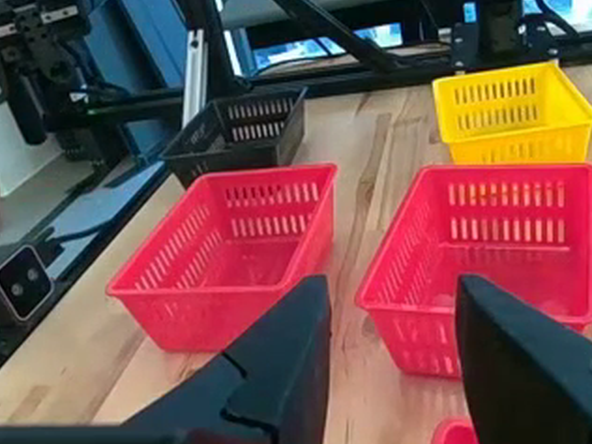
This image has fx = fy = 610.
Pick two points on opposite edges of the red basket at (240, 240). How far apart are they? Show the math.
Physical span ≈ 16.6 cm
Opposite edges: (148, 333), (316, 165)
Span in pixels = √((316 - 148)² + (333 - 165)²) = 238 px
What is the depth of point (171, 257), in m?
0.425
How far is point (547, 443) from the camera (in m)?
0.070
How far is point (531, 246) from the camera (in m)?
0.412
